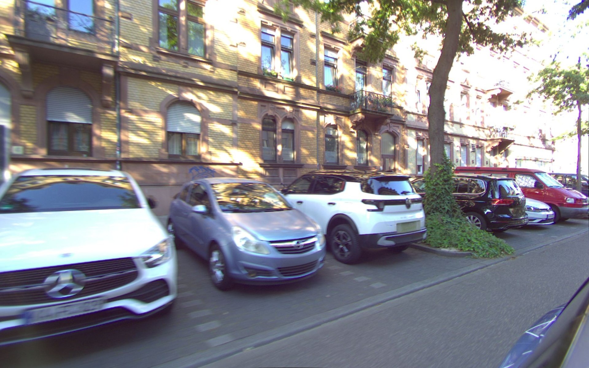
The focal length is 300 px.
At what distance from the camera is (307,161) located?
45.1 ft

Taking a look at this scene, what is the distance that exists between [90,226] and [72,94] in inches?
325

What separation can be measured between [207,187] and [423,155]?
17.2m

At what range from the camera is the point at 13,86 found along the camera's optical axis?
827 centimetres

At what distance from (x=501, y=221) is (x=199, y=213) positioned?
7.36 m

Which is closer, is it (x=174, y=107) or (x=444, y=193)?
(x=444, y=193)

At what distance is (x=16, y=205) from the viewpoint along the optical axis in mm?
3473

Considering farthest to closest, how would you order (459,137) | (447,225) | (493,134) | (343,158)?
(493,134) > (459,137) > (343,158) > (447,225)

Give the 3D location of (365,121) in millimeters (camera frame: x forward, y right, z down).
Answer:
(16076, 3972, -2988)

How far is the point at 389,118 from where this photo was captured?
15925 mm

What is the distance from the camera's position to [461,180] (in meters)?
8.83

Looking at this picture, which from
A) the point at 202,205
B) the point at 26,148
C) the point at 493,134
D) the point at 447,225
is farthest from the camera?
the point at 493,134

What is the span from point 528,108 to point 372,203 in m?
32.4

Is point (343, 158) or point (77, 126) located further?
point (343, 158)

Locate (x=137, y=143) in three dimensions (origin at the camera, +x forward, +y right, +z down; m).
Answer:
(9.85, -4.95, -1.14)

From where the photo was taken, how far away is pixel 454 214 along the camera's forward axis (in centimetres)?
743

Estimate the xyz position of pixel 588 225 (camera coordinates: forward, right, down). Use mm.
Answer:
(10151, 9942, 1448)

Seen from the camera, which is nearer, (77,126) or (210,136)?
(77,126)

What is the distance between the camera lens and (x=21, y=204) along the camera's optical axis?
356 centimetres

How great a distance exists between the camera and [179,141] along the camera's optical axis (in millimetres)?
11220

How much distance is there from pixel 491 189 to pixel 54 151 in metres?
12.3

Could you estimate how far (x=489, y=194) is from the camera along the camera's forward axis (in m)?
7.97

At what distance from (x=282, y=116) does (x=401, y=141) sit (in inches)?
330
